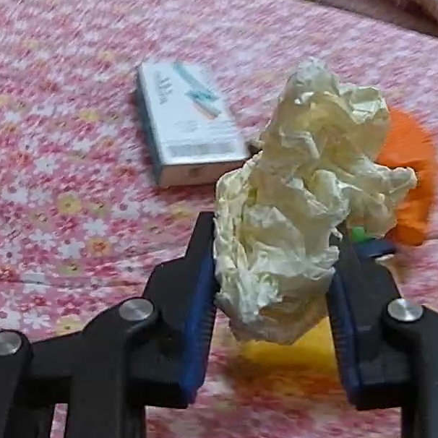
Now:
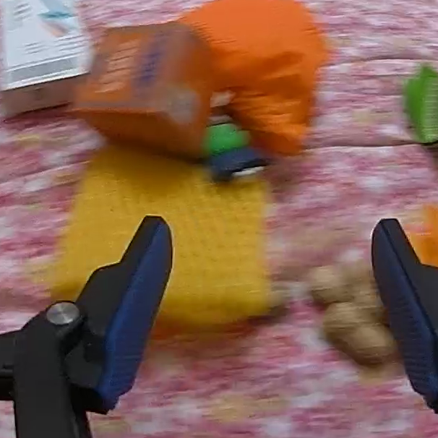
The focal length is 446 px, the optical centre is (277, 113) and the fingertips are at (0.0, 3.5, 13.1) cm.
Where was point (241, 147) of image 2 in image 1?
[378, 238]
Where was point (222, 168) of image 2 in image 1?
[366, 254]
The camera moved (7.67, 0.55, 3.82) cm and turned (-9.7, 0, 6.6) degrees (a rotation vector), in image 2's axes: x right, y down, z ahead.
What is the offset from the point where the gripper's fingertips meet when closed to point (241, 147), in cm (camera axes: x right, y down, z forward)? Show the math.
In image 1: (378, 238)
Lens distortion: small
Corrected for the turn = (378, 238) rotated by (9.7, 0, -6.6) degrees = (384, 148)
Disparity in x = 384 - 241 = 143 px
Pixels from centre = 384 - 277 = 107 px
Depth = (focal length × move right - pixels from centre × move ahead) / disparity = (446 × 7.67 - 107 × 3.82) / 143 = (3420.82 - 408.74) / 143 = 3012.08 / 143 = 21.1 cm
Right of the camera = (x - centre x) × depth / focal length = (241 - 277) × 21.1 / 446 = -1.7 cm
Down from the camera = (y - centre y) × depth / focal length = (147 - 113) × 21.1 / 446 = 1.6 cm
Offset = (right, down, depth) - fingertips = (-1.7, 1.6, 21.1) - (0.0, 3.5, 13.1) = (-1.7, -1.9, 8.0) cm
Is that point where the fingertips would close? no
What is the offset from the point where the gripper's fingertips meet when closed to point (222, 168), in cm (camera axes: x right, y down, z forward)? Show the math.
In image 1: (366, 254)
Lens distortion: small
Corrected for the turn = (366, 254) rotated by (9.7, 0, -6.6) degrees = (374, 164)
Disparity in x = 374 - 222 = 152 px
Pixels from centre = 374 - 277 = 97 px
Depth = (focal length × move right - pixels from centre × move ahead) / disparity = (446 × 7.67 - 97 × 3.82) / 152 = (3420.82 - 370.54) / 152 = 3050.28 / 152 = 20.1 cm
Right of the camera = (x - centre x) × depth / focal length = (222 - 277) × 20.1 / 446 = -2.5 cm
Down from the camera = (y - centre y) × depth / focal length = (168 - 113) × 20.1 / 446 = 2.5 cm
Offset = (right, down, depth) - fingertips = (-2.5, 2.5, 20.1) - (0.0, 3.5, 13.1) = (-2.5, -1.0, 7.0) cm
Is that point where the fingertips would close? no
